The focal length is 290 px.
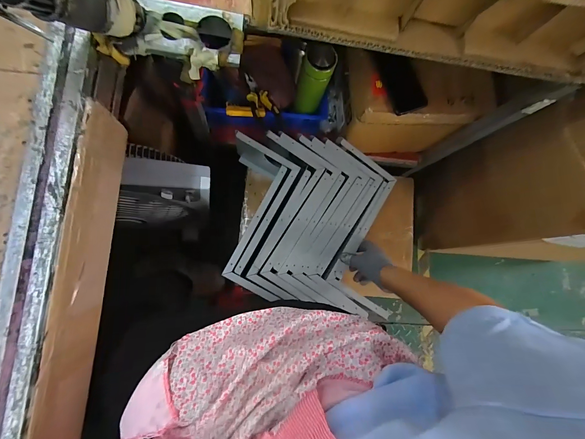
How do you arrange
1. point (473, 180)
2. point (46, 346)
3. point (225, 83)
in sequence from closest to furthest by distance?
point (46, 346) → point (225, 83) → point (473, 180)

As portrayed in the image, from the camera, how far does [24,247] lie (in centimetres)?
26.0

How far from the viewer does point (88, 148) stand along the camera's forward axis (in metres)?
0.29

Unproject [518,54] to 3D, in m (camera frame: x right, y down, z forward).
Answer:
(0.284, -0.207, 0.361)

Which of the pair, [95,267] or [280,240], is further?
[280,240]

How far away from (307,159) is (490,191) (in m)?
0.47

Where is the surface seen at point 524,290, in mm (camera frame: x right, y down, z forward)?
(885, 269, 1092)

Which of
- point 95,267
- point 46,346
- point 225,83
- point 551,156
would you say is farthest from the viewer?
point 225,83

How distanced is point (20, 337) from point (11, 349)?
0.01 meters

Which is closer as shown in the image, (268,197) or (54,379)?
(54,379)

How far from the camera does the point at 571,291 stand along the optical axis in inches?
46.04

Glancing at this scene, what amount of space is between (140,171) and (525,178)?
751 mm

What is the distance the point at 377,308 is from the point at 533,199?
0.40 meters

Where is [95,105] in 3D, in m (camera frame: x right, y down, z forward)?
(-0.201, -0.117, 0.293)

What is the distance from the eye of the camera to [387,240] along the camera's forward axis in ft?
2.60

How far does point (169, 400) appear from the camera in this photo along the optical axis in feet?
1.08

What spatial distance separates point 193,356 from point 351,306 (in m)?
0.35

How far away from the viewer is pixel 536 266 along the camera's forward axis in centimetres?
105.2

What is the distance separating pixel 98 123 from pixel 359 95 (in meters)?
0.47

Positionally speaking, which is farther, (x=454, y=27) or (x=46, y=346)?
(x=454, y=27)

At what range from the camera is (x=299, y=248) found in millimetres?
603

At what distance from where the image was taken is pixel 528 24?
32.8 centimetres

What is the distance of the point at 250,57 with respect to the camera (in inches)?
25.91
